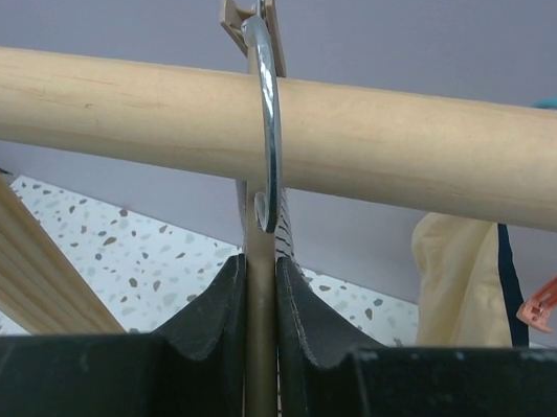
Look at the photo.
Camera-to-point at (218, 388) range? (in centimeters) 6.3 centimeters.
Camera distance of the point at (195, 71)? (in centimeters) 10.5 centimeters.
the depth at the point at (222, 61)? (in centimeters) 45.2 centimeters.
